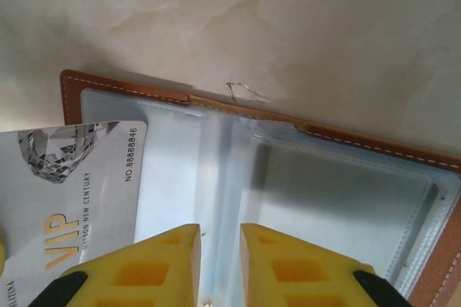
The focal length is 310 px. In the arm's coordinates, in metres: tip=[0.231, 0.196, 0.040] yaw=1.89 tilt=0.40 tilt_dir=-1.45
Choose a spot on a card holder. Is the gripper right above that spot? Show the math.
Card holder: at (223, 168)
Spot straight below the gripper: (251, 184)
Offset right in the picture ≈ -0.011 m
Offset up in the picture ≈ 0.005 m
Picture right, in the arm's axes = (cos(yaw), sin(yaw)) = (cos(1.89), sin(1.89)) = (-0.314, 0.949)
Picture up, in the arm's axes = (-sin(yaw), cos(yaw)) = (-0.949, -0.314)
Move = offset right · picture right + offset up · picture up = -0.011 · (-0.314, 0.949) + 0.005 · (-0.949, -0.314) = (-0.001, -0.012) m
Target = tip + move = (0.231, 0.196) + (-0.001, -0.012) = (0.230, 0.184) m
Distance to move = √((-0.001)² + (-0.012)²) = 0.012 m
Lined up (within 0.02 m)? 0.012 < 0.02, so yes
